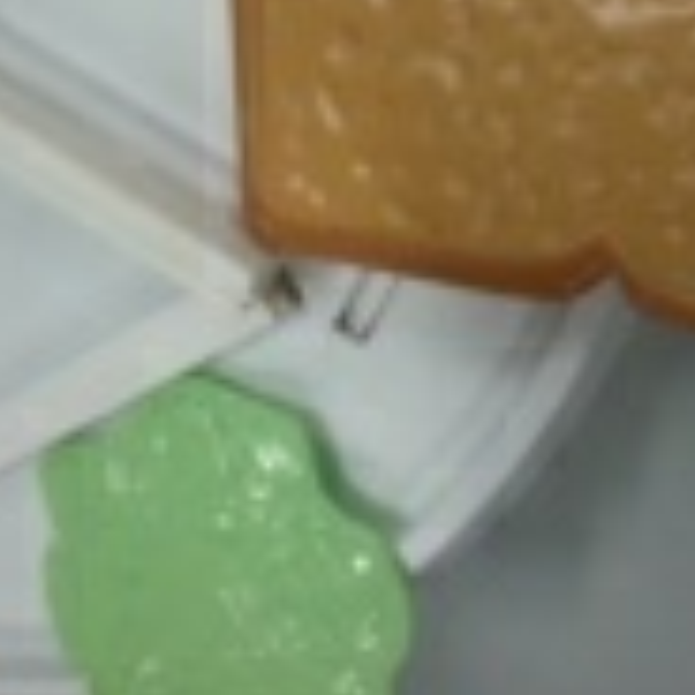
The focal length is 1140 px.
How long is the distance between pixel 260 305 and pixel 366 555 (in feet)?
0.143

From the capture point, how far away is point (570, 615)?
28.7 cm

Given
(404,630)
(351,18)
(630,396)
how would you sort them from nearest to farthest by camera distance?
(351,18) < (404,630) < (630,396)

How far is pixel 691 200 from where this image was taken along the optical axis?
13.1 cm

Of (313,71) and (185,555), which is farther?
(185,555)

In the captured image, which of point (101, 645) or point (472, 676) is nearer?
point (101, 645)

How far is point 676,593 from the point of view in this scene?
27.4 cm

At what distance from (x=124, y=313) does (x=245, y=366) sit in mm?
21

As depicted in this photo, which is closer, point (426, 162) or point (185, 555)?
point (426, 162)

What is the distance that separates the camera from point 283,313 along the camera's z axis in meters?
0.178

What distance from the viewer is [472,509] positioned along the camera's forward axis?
0.174 m

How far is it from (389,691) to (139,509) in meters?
0.052

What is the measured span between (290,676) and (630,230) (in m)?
0.099

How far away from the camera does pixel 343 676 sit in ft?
0.615

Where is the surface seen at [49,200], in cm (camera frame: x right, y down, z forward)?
(-4.2, -2.1, 16.5)

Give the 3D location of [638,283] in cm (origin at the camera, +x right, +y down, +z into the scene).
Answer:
(3.5, -0.8, 13.8)

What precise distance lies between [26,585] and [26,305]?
0.188 ft

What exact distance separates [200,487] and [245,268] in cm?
4.8

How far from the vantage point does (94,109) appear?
0.173 metres

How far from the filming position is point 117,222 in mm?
164

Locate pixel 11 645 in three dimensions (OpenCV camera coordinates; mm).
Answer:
(-64, 58, 225)

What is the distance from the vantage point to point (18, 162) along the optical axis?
6.50 inches

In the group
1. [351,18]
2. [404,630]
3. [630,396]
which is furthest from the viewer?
[630,396]
